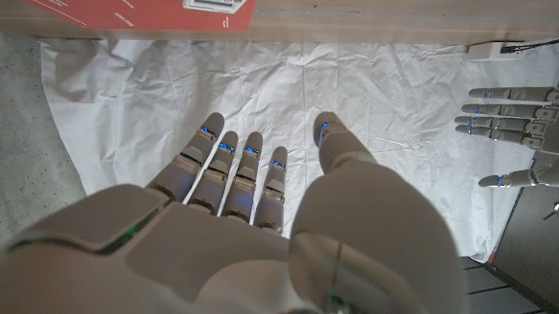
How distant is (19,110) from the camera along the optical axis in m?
0.485

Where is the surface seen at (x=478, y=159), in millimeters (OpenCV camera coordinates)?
(800, 11, 914)

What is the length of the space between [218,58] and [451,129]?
86.9 centimetres

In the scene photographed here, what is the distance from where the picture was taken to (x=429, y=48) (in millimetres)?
754

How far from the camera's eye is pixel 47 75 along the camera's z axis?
47.1 centimetres

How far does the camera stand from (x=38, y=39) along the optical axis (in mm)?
515

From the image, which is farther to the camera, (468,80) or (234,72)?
(468,80)

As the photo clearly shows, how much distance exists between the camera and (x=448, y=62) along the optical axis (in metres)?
0.780

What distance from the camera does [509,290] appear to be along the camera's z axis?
5.819 ft

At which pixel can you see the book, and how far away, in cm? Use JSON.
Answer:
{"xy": [108, 9], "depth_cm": 23.2}

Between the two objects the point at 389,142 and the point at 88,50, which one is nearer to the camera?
the point at 88,50

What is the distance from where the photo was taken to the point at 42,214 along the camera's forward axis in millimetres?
524

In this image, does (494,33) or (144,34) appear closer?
(144,34)

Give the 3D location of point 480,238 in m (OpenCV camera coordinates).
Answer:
(0.932, 0.355, 1.040)

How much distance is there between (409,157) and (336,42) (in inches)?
19.34

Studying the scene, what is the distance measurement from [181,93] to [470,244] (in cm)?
139.1

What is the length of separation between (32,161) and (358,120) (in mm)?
953

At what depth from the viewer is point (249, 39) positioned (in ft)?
1.957
